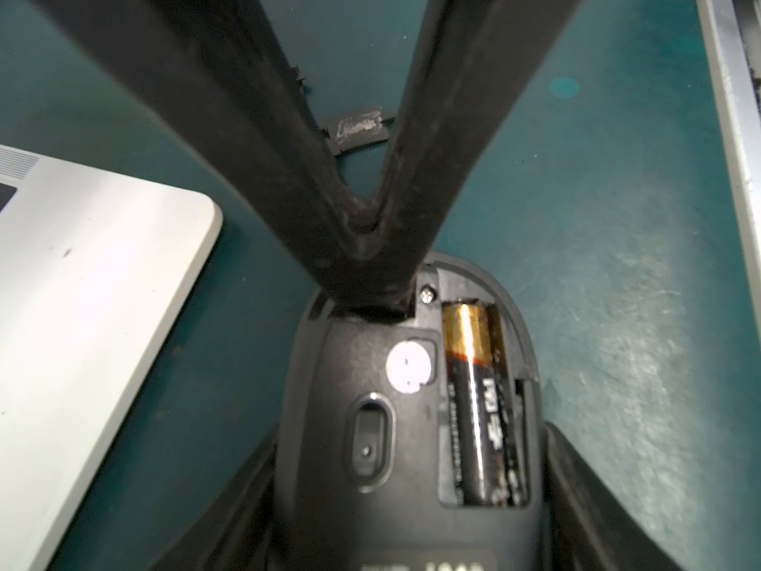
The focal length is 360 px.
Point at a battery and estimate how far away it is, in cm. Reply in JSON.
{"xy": [486, 471], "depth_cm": 6.5}
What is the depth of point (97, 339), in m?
0.12
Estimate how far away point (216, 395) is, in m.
0.11
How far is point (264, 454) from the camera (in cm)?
7.3
